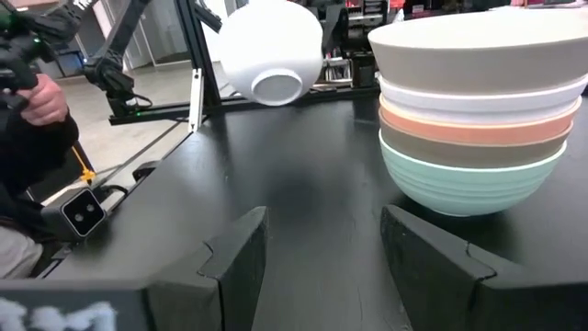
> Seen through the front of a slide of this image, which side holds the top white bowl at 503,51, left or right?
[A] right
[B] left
A
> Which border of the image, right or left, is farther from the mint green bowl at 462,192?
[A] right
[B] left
B
